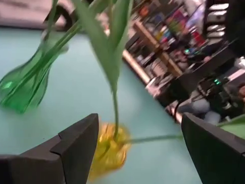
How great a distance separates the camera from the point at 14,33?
0.35m

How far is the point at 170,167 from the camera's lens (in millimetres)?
451

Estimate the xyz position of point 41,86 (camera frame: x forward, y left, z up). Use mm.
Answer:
(261, 127, 9)

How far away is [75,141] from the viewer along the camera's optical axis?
6.8 centimetres

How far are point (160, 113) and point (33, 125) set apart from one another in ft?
1.47

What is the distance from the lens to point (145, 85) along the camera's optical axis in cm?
66.7

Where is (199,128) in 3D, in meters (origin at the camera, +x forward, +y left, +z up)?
(0.083, -0.040, -0.019)

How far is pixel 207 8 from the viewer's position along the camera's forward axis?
232mm

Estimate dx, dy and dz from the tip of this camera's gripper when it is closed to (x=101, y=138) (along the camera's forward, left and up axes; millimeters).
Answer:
(118, 42, -43)

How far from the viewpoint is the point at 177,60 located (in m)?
1.71

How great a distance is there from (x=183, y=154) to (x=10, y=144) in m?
0.51

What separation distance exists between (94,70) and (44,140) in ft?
0.87

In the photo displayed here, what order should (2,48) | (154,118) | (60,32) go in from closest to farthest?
(2,48) < (60,32) < (154,118)

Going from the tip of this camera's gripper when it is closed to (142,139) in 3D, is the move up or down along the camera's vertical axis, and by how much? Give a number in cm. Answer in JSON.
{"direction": "down", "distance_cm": 10.8}

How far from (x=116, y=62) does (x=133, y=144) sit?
0.922 ft

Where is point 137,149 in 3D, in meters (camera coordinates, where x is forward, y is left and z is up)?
(0.403, -0.037, -0.142)

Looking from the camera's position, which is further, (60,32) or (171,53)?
(171,53)

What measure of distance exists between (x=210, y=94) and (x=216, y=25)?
1.61 meters

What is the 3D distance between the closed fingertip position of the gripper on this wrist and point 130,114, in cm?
36.6

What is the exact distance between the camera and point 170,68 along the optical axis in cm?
157.7

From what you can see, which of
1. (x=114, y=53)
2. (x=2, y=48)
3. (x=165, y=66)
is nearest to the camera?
(x=114, y=53)

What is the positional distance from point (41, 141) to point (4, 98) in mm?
84

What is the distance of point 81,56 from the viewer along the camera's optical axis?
1.572 feet

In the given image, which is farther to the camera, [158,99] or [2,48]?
[158,99]

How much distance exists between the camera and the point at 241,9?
194 millimetres

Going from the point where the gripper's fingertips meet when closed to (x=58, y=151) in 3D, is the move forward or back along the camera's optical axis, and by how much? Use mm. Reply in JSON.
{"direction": "back", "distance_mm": 49}

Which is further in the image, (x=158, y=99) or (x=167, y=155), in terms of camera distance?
(x=158, y=99)
